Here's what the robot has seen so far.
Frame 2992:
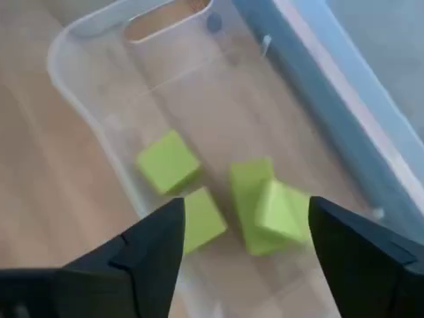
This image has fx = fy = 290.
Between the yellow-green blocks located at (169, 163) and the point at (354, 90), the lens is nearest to the yellow-green blocks located at (169, 163).
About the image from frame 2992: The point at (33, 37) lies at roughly 22.9 cm from the camera.
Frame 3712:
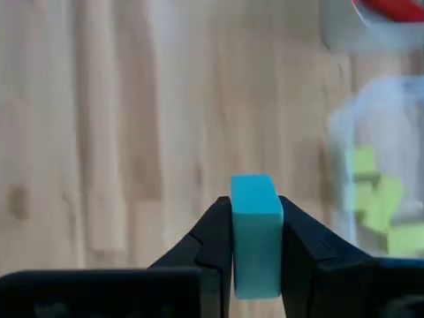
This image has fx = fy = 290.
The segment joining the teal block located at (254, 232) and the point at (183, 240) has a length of 2.2 cm.
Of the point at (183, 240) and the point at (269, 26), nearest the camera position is the point at (183, 240).
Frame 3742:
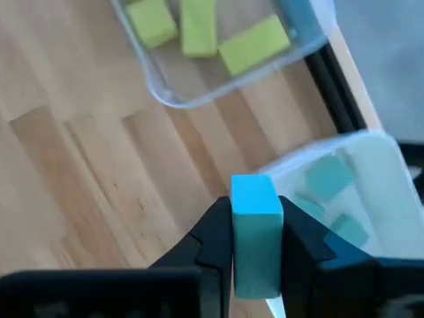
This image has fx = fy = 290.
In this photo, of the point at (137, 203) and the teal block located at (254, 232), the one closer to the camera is the teal block located at (254, 232).
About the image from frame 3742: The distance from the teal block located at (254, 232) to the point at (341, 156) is 22.9 cm.
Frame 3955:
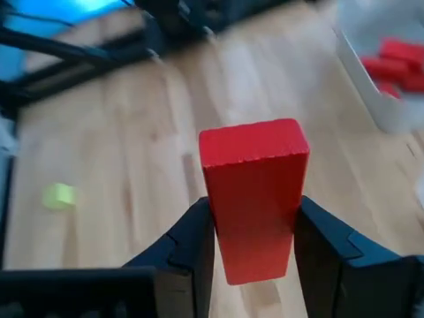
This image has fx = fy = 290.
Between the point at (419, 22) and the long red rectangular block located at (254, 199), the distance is 48.2 cm.
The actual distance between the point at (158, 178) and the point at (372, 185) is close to 29.5 cm.
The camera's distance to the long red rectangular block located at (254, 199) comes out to 8.9 cm.
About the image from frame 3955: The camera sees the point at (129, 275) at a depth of 3.8 cm.
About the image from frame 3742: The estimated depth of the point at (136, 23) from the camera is 25.4 cm.
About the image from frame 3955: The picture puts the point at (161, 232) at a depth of 40.4 cm.
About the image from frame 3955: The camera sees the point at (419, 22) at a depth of 40.7 cm.
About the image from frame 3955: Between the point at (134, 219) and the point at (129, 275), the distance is 40.6 cm.
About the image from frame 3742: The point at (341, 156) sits 27.7 cm from the camera.
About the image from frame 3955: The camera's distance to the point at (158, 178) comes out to 44.0 cm.
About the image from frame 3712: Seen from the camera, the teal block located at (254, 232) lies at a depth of 8.2 cm.
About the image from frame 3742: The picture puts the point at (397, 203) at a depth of 26.6 cm.
